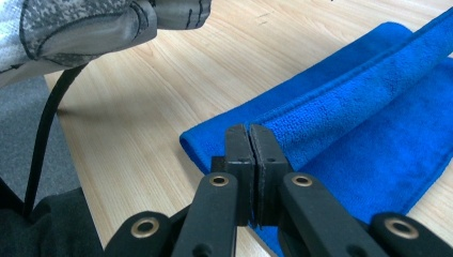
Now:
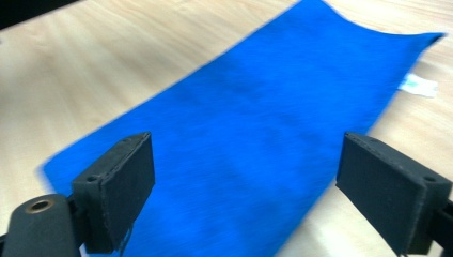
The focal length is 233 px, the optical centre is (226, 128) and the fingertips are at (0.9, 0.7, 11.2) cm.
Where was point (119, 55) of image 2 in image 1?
[214, 58]
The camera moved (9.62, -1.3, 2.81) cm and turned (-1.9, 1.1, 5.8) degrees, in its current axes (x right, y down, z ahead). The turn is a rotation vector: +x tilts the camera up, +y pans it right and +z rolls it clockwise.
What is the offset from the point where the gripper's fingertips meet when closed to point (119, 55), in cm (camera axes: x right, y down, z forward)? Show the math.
Match in image 1: (214, 58)
Lens distortion: small
With the camera's turn undone = (214, 58) rotated by (1.9, -1.1, -5.8) degrees = (202, 51)
Disparity in x = 202 − 119 = 83 px
Pixels from centre = 202 − 226 = -24 px
Depth = (focal length × move right − pixels from centre × move ahead) ÷ disparity = (233 × 9.62 − (-24) × 2.81) ÷ 83 = (2241.46 − (-67.44)) ÷ 83 = 2308.9 ÷ 83 = 27.8 cm
Right of the camera ≈ -12.9 cm
Down from the camera ≈ -8.8 cm
Offset = (right, down, depth) − fingertips = (-12.9, -8.8, 27.8) − (0.9, 0.7, 11.2) = (-13.8, -9.5, 16.6) cm
Between the fingers? no
